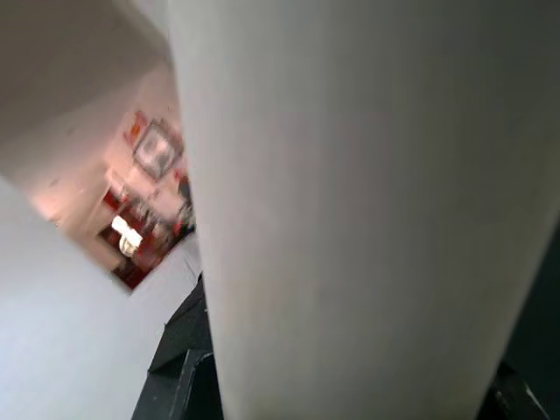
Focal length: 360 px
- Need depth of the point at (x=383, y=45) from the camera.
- 38 mm
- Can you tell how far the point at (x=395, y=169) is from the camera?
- 43 mm
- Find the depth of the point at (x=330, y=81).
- 40 mm
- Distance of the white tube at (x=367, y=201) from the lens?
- 45 mm
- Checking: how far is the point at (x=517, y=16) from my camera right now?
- 37 mm
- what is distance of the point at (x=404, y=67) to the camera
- 39 mm
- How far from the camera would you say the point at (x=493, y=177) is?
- 44 mm
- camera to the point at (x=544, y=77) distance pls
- 40 mm
